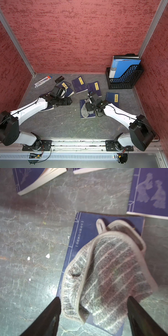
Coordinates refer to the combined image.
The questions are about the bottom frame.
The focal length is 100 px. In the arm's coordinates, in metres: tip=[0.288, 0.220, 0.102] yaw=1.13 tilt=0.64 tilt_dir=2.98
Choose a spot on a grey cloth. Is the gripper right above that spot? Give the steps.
Grey cloth: at (106, 275)
Where the gripper would land: (99, 292)
Gap right in the image: about 0.009 m
Gap up in the image: about 0.022 m
Image right, in the arm's axes = (cos(yaw), sin(yaw)) = (cos(1.13), sin(1.13)) = (0.427, 0.904)
Image up, in the arm's axes = (-sin(yaw), cos(yaw)) = (-0.904, 0.427)
Move = gap right * image right + gap up * image up = 0.009 * (0.427, 0.904) + 0.022 * (-0.904, 0.427) = (-0.016, 0.018) m
Target = tip + move = (0.288, 0.220) + (-0.016, 0.018) = (0.272, 0.238) m
Distance to move = sqrt((-0.016)^2 + 0.018^2) = 0.024 m
Lined up (within 0.02 m)? 0.024 >= 0.02, so no
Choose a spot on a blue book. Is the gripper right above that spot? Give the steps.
Blue book: at (85, 230)
Where the gripper would land: (99, 292)
Gap right in the image: about -0.034 m
Gap up in the image: about 0.098 m
Image right, in the arm's axes = (cos(yaw), sin(yaw)) = (cos(1.13), sin(1.13)) = (0.427, 0.904)
Image up, in the arm's axes = (-sin(yaw), cos(yaw)) = (-0.904, 0.427)
Move = gap right * image right + gap up * image up = -0.034 * (0.427, 0.904) + 0.098 * (-0.904, 0.427) = (-0.103, 0.011) m
Target = tip + move = (0.288, 0.220) + (-0.103, 0.011) = (0.185, 0.231) m
Distance to move = sqrt((-0.103)^2 + 0.011^2) = 0.104 m
Lined up (within 0.02 m)? 0.104 >= 0.02, so no
